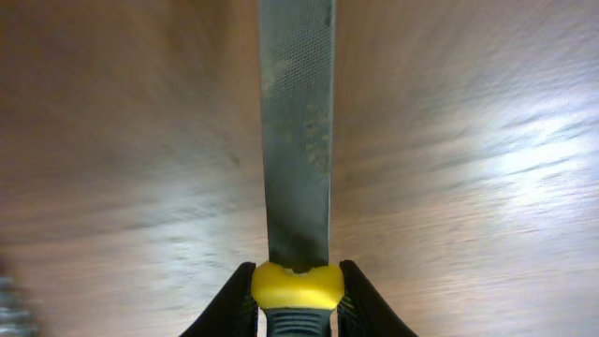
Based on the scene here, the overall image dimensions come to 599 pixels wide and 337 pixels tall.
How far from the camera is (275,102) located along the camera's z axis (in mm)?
68

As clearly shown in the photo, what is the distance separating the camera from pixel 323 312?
0.078 meters

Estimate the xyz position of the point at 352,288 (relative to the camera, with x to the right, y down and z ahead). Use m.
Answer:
(0.012, 0.029, 0.073)

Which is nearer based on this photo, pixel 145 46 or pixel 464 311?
pixel 145 46

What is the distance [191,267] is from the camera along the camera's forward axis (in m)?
0.145

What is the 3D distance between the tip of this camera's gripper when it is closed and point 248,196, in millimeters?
42

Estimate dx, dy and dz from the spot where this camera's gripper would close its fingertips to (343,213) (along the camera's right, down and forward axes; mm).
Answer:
(19, -15, 33)

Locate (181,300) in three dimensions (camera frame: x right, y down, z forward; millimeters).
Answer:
(-62, 68, 157)

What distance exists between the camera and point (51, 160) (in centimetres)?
11.7

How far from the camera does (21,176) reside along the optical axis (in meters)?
0.120

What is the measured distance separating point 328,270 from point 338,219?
0.050m

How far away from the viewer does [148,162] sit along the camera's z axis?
117 millimetres

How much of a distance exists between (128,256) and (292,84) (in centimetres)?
12.5

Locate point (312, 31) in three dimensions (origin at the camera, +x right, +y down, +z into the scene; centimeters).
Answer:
(0.2, -2.8, 6.2)

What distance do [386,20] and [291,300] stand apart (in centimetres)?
8.5

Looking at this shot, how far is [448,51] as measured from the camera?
0.096 m

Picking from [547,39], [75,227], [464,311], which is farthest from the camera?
[464,311]

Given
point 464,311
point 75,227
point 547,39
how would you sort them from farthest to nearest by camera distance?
point 464,311, point 75,227, point 547,39

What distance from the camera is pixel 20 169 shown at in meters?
0.119

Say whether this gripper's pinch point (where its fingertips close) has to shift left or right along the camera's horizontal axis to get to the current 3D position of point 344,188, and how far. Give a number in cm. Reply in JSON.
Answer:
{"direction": "right", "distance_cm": 1.9}

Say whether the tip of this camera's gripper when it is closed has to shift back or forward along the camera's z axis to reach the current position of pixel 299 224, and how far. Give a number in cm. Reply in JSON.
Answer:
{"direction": "back", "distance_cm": 1.8}

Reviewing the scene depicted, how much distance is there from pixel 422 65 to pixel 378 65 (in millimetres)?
14

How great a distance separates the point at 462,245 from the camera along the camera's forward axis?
5.38 inches

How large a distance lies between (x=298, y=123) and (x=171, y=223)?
90 mm

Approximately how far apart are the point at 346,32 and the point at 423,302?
0.137 m

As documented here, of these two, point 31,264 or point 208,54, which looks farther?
point 31,264

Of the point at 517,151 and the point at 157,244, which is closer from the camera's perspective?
the point at 517,151
